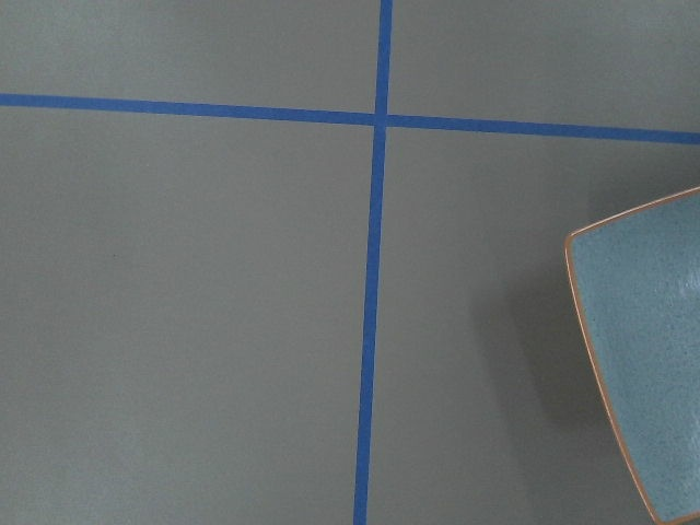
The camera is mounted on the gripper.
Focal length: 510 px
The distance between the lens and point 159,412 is 40 cm.
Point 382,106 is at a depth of 41 cm.
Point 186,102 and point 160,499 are 32 cm apart.
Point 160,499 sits 40 cm from the camera.
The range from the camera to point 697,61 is 42 cm.
